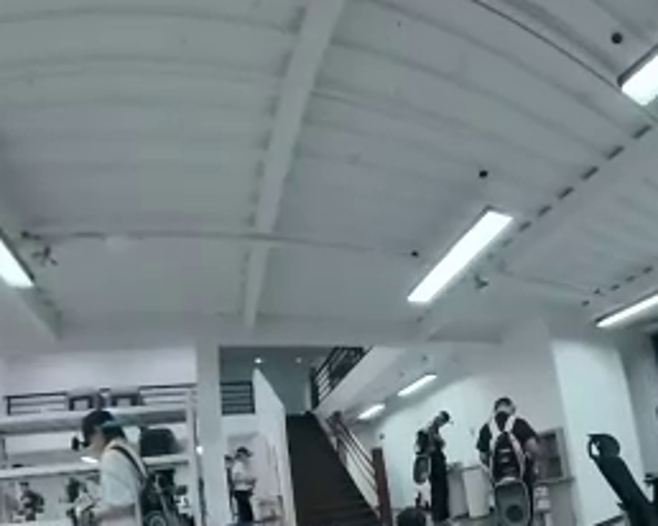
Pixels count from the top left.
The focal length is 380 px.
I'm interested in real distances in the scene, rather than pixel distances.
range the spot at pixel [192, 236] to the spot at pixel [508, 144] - 228 cm
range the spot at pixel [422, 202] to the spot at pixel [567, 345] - 294 cm
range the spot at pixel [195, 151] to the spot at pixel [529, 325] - 415 cm
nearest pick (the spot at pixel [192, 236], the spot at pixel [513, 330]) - the spot at pixel [192, 236]
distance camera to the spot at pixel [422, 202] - 308 cm
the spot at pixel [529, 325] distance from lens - 457 cm
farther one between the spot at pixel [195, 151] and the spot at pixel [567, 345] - the spot at pixel [567, 345]
